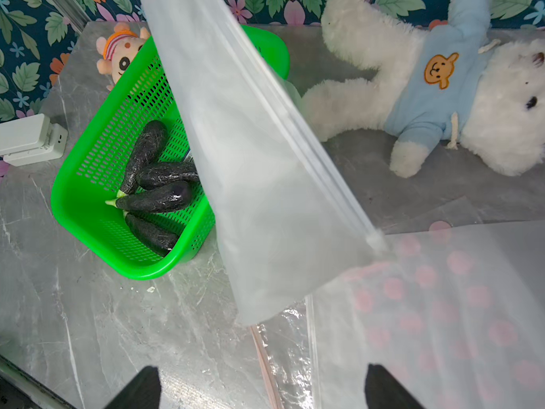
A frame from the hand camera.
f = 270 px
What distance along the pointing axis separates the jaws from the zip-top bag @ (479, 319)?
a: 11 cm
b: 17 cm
b: 17 cm
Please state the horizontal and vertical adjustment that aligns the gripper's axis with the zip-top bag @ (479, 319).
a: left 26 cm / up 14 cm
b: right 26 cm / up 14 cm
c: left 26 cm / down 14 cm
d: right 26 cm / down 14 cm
d: right 26 cm / down 14 cm
